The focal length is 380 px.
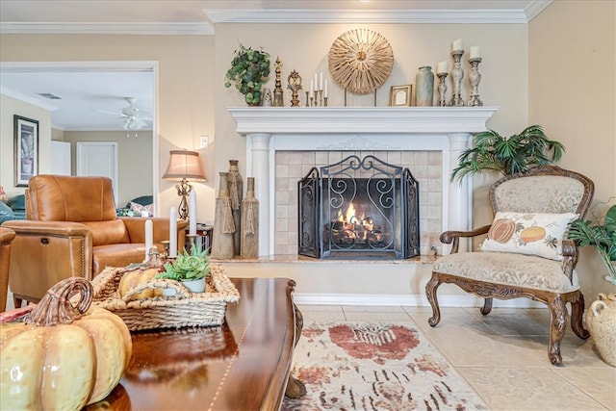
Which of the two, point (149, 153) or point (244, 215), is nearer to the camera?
point (244, 215)

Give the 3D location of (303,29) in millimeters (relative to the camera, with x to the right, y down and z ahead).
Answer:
(-37, -1519, 3295)

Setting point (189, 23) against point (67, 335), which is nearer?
point (67, 335)

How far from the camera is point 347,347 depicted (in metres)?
2.16

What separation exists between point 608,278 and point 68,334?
2.55m

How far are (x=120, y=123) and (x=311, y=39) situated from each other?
626cm

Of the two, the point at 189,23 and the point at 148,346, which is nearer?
the point at 148,346

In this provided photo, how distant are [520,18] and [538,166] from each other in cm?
140

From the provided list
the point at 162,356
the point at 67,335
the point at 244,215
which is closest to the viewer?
the point at 67,335

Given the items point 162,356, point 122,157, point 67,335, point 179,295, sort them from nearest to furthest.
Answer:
point 67,335 < point 162,356 < point 179,295 < point 122,157

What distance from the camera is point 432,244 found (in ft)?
10.9

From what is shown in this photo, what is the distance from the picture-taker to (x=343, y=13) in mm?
3244

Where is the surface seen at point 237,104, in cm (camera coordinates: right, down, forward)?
(-62, -88, 333)

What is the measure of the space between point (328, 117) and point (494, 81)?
1475 mm

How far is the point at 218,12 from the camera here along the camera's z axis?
3230 millimetres

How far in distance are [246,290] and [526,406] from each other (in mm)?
1233

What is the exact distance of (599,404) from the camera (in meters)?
1.58

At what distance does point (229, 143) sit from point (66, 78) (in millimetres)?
3351

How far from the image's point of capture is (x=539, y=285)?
2047 mm

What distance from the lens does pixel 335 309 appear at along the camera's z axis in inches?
117

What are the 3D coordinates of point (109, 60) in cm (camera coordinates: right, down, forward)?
(-187, -137, 360)

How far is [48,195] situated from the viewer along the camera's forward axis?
275 cm

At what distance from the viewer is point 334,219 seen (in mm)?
3361
